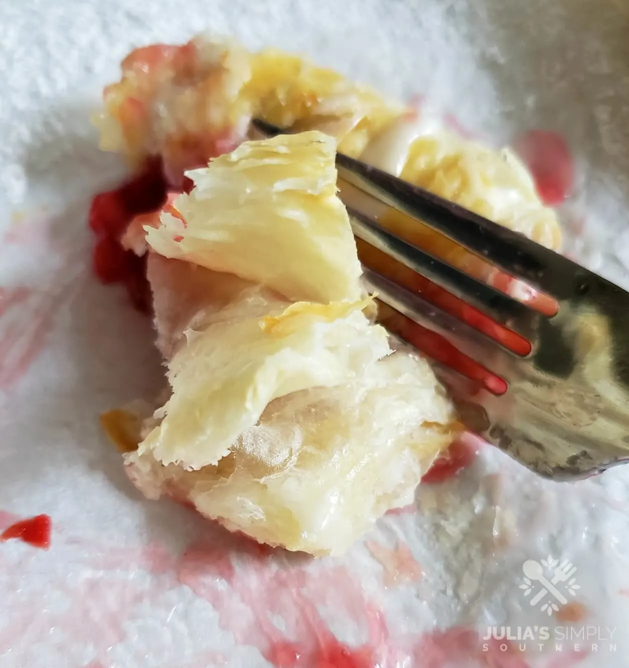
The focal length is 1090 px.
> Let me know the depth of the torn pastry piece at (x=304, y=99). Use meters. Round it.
0.15 m
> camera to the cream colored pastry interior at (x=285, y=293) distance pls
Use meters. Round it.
0.13 m
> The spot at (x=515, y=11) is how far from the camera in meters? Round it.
0.17 m
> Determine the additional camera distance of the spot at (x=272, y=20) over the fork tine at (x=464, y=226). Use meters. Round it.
0.03 m
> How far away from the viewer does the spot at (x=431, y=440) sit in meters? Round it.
0.14 m
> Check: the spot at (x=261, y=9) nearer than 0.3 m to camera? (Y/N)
Y
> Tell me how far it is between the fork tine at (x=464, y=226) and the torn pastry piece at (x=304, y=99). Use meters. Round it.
0.03 m
